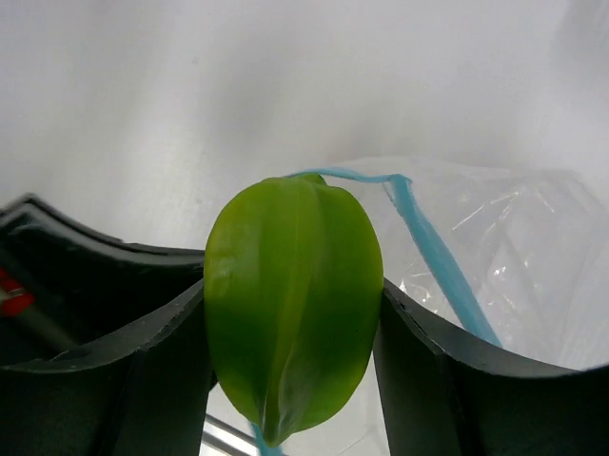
Q: the depth at pixel (x=65, y=323)?
A: about 11.2 centimetres
Q: Work out how far pixel (x=61, y=182) is from pixel (x=298, y=140).
A: about 21.0 centimetres
Q: Report the depth value at pixel (x=438, y=245).
A: about 27.8 centimetres
